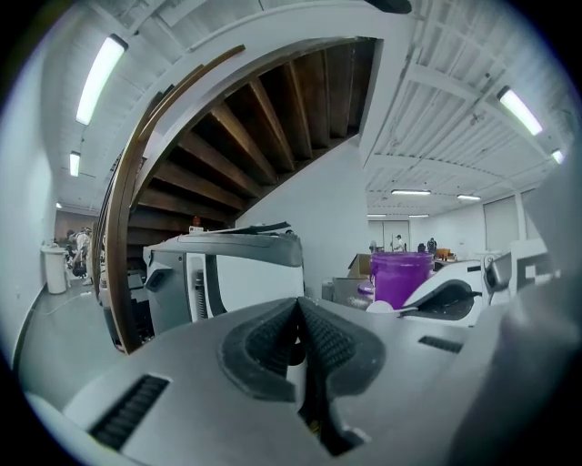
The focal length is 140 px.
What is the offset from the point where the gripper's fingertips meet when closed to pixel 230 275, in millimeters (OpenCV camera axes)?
(-192, 74, 260)

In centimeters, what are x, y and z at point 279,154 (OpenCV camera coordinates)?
(-14.0, -77.7, 126.6)

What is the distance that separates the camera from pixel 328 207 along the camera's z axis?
161.1 cm

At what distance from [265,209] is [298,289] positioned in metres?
1.386

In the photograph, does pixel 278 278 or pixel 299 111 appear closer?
pixel 278 278

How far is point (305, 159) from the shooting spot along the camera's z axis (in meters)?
1.613

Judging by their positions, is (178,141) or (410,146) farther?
(410,146)

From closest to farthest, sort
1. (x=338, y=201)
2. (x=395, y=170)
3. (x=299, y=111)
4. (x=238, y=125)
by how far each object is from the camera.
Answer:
(x=238, y=125), (x=299, y=111), (x=338, y=201), (x=395, y=170)

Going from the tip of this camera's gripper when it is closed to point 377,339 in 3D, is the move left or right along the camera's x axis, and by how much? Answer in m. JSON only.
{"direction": "right", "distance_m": 0.030}

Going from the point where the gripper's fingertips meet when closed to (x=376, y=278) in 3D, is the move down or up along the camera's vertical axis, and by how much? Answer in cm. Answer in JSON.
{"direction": "down", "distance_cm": 6.3}

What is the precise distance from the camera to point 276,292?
39.8 centimetres

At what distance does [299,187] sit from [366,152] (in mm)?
1192

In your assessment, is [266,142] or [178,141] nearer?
[178,141]

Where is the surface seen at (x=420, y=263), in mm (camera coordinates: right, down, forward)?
(268, 67, 226)

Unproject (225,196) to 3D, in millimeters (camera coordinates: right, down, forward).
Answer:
(-728, -384, 1368)

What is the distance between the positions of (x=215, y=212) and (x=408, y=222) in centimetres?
592.3

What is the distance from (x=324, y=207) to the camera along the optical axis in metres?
1.617

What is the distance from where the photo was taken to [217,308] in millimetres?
350

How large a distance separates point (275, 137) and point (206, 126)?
21.94 inches

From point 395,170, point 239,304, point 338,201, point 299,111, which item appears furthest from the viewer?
point 395,170

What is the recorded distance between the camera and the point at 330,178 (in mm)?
1605

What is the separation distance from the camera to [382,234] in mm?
4514

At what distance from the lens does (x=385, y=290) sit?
275mm

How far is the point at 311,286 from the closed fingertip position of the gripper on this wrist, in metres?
1.657

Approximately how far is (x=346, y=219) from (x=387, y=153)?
168.3cm

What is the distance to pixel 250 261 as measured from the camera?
384 mm

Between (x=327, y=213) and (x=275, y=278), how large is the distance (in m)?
1.349
